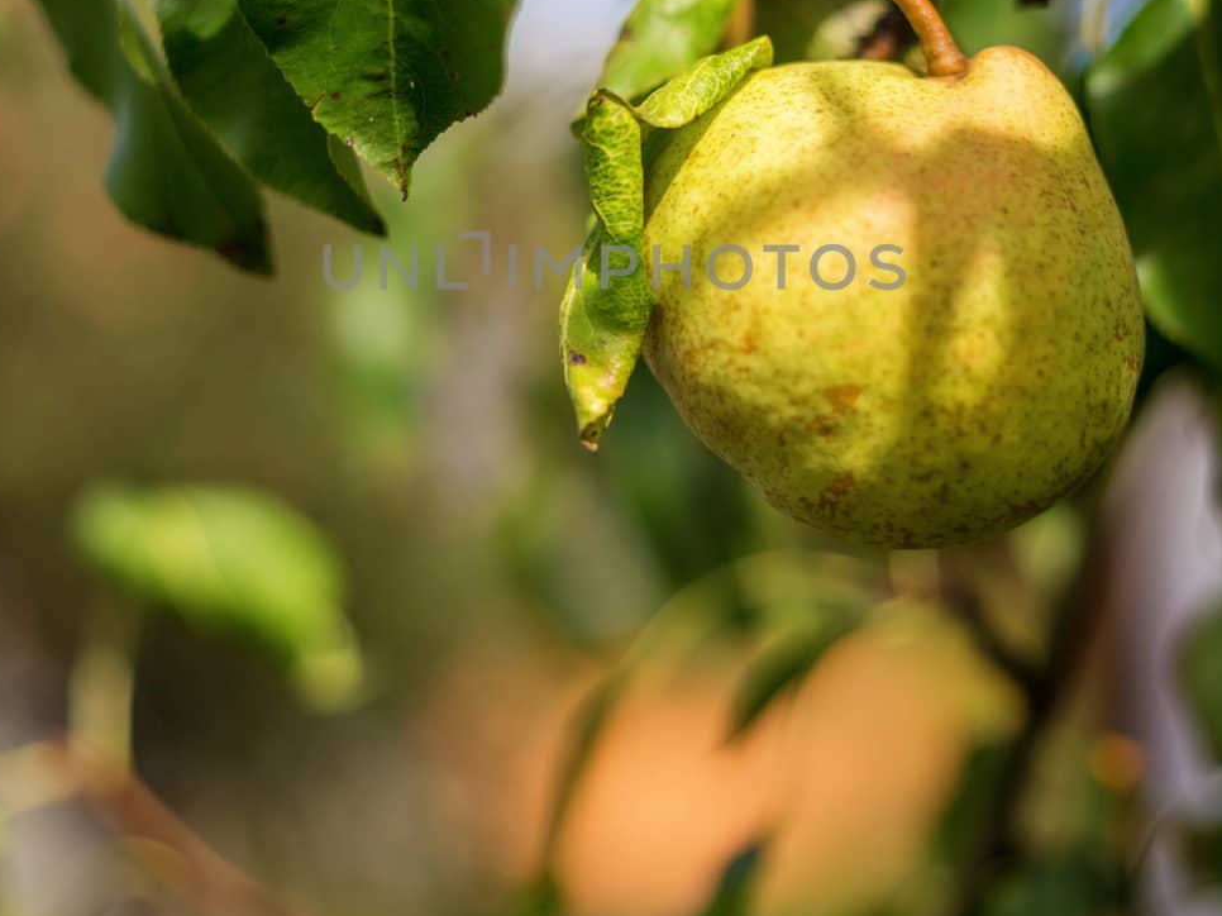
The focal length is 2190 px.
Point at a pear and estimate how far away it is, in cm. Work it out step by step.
Location: (916, 309)
Edges: (686, 127), (1098, 463)
Span in pixels = sqrt((1098 - 686)^2 + (463 - 127)^2) = 532 px
Real span ≈ 6.9 cm
Depth = focal length * real span / span in pixels = 2190 * 6.9 / 532 = 28.4 cm
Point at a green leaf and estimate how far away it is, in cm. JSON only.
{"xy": [214, 14], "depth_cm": 30.9}
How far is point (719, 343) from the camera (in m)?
0.285
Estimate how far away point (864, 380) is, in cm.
28.1
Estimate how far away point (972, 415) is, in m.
0.281
